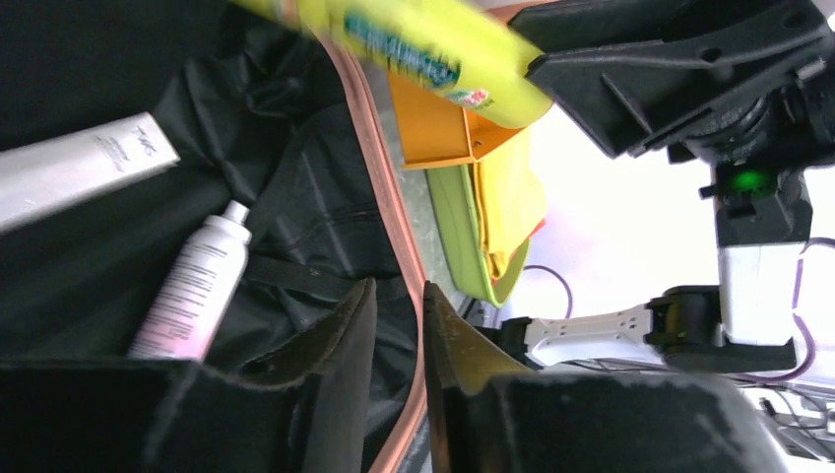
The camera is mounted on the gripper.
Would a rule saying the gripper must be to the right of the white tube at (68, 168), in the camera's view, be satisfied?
yes
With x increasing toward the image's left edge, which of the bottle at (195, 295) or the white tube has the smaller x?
the bottle
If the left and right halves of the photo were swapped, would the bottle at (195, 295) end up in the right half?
yes
